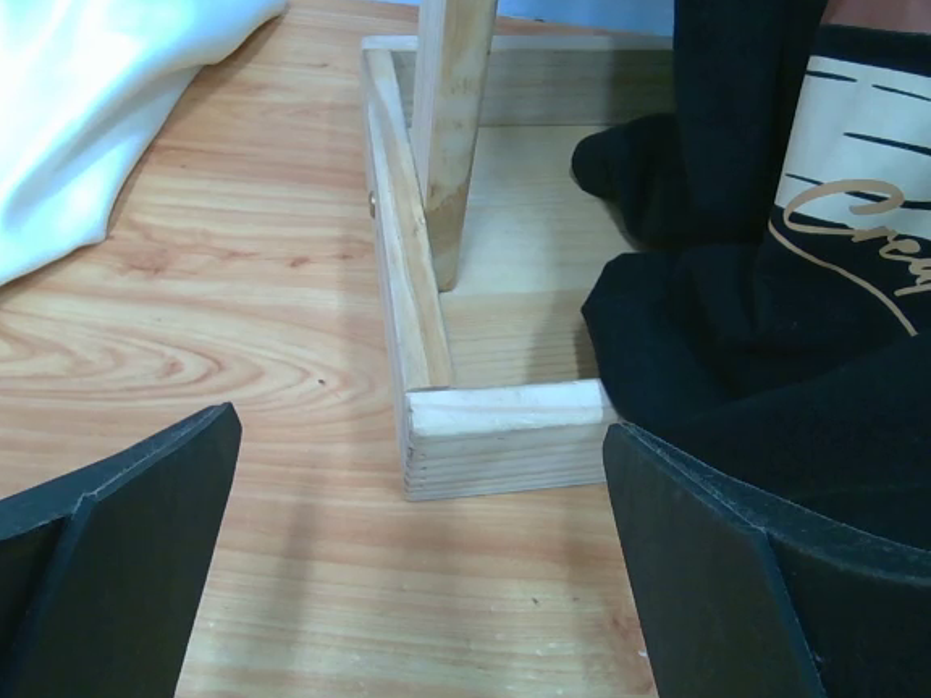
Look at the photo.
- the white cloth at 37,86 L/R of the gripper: left
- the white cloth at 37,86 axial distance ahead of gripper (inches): 8.5
